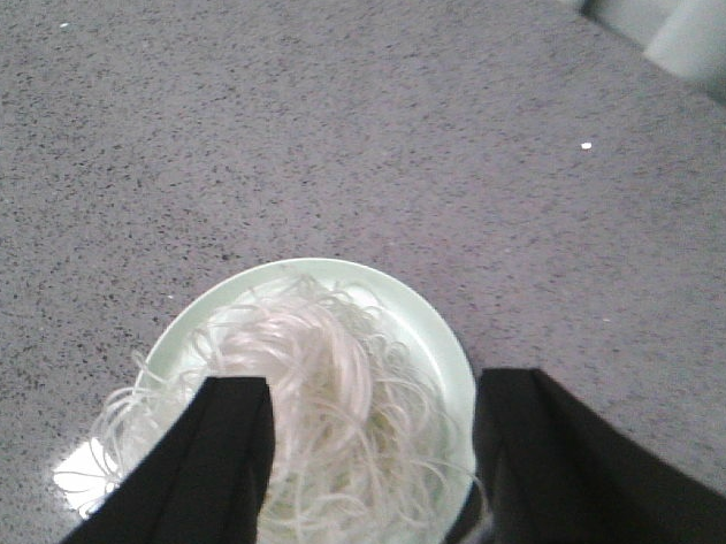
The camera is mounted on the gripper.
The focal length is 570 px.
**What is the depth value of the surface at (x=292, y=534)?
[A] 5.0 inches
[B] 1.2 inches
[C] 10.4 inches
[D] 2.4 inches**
C

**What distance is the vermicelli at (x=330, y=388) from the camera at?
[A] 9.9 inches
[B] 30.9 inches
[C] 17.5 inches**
A

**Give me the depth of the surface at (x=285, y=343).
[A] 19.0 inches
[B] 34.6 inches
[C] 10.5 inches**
C

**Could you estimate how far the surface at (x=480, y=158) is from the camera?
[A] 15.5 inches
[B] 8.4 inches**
A

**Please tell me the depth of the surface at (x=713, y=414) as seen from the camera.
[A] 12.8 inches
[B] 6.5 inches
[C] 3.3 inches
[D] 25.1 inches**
A

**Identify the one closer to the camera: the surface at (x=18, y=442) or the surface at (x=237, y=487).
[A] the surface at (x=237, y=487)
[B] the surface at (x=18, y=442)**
A

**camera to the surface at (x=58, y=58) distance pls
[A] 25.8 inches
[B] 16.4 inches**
B

